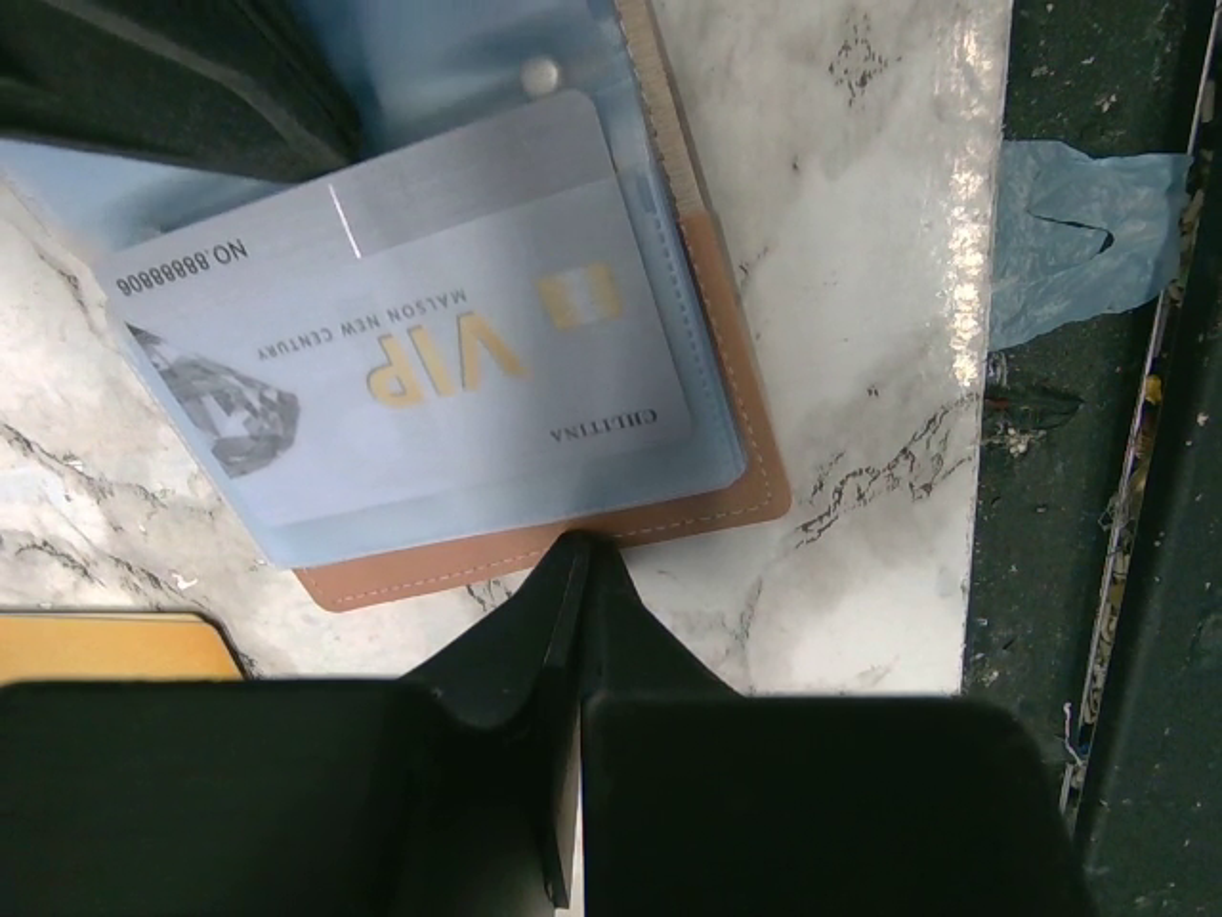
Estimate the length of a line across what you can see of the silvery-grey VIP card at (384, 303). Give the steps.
Real span ≈ 5.4 cm
Edges: (339, 173), (449, 490)
Span in pixels = √((449 - 339)² + (490 - 173)²) = 336 px
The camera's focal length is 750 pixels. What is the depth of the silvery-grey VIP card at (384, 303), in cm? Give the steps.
Depth = focal length × real span / span in pixels = 750 × 5.4 / 336 = 12.1 cm
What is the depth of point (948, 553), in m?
0.14
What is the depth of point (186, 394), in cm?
12.7
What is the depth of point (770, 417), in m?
0.13
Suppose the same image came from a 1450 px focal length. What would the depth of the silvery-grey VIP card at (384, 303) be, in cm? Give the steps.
Depth = focal length × real span / span in pixels = 1450 × 5.4 / 336 = 23.3 cm
